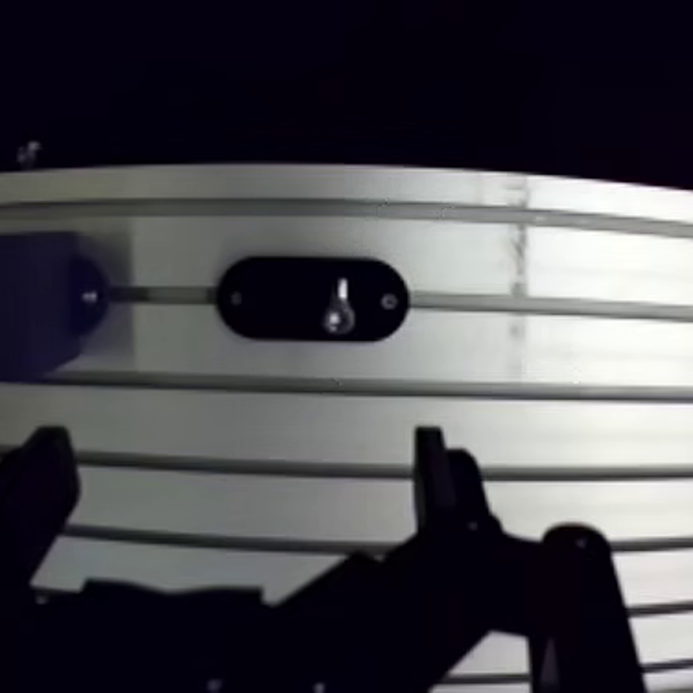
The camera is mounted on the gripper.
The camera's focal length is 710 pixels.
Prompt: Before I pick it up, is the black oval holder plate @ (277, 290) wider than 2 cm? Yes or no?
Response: Yes

